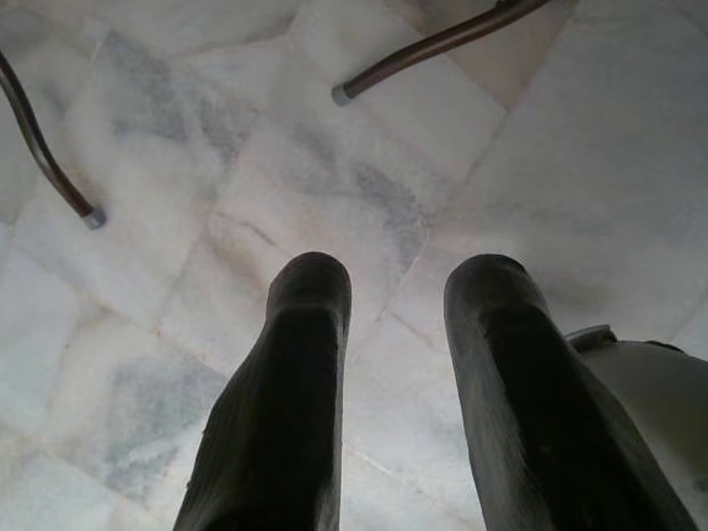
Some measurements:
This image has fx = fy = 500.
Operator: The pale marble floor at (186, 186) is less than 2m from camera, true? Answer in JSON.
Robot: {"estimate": true}
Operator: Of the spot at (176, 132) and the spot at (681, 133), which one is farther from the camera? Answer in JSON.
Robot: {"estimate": "spot at (176, 132)"}
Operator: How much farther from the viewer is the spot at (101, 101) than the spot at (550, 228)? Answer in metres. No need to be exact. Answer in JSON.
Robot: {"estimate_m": 0.10}
